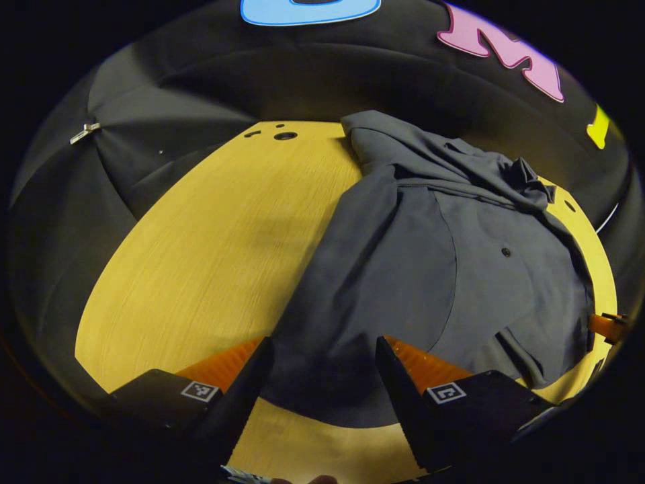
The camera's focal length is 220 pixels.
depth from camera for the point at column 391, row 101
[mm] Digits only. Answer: 377
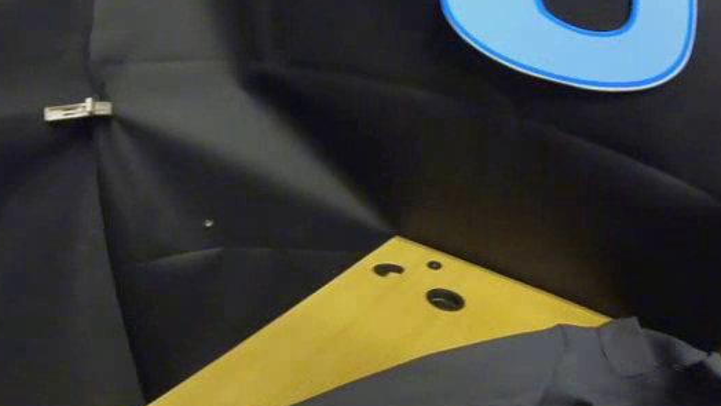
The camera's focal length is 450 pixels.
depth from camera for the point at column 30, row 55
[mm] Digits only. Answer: 496
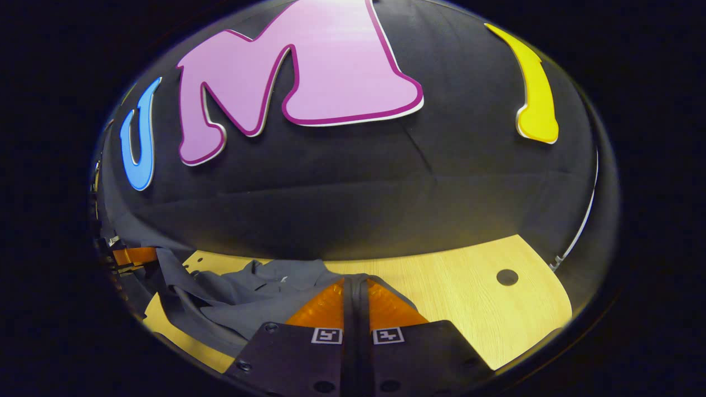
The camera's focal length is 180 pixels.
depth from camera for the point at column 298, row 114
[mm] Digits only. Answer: 171
